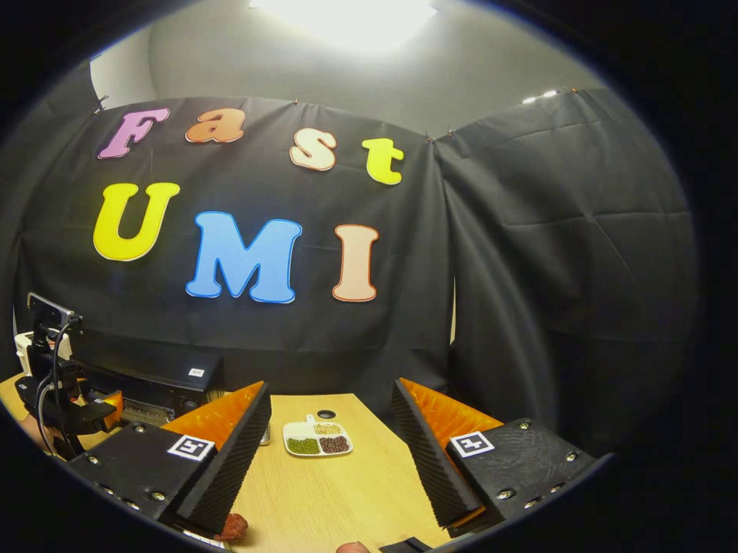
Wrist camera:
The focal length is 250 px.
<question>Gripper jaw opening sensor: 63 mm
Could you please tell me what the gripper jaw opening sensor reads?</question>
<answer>It reads 63 mm.</answer>
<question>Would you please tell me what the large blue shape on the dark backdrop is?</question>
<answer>It is a large decorative letter M.</answer>
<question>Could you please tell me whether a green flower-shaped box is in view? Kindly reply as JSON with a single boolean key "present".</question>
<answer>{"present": false}</answer>
<question>Please report the distance between the lens and the point at (274, 316). Report lengths in m.</question>
<answer>Close to 0.707 m.</answer>
<question>I'm wondering how far the divided dish located at (316, 441) is from the point at (509, 182). Report lengths in m.</question>
<answer>Around 1.127 m, point to point.</answer>
<question>The point at (301, 309) nearer to the lens than the divided dish located at (316, 441)? Return a boolean.</question>
<answer>False</answer>
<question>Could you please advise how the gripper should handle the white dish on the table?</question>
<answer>Please grip it gently by its edge or handle and keep it level so that its contents don't spill.</answer>
